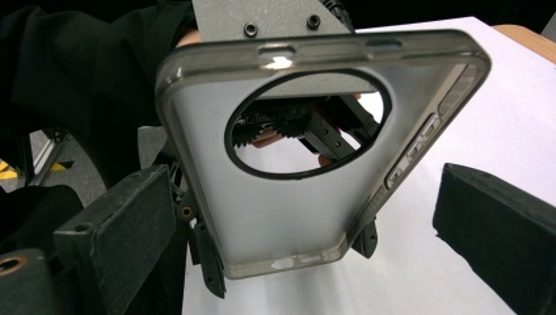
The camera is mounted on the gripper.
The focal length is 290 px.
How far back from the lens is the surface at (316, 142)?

15.9 centimeters

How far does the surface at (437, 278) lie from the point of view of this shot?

20.8 centimeters

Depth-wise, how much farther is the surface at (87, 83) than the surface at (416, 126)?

14.7 centimeters

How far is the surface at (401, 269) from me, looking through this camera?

21.4 centimeters

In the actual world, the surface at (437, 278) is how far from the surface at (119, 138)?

41.4 centimeters

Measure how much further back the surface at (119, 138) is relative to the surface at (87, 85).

15.9 centimeters

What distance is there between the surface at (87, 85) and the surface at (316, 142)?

21.6 centimeters

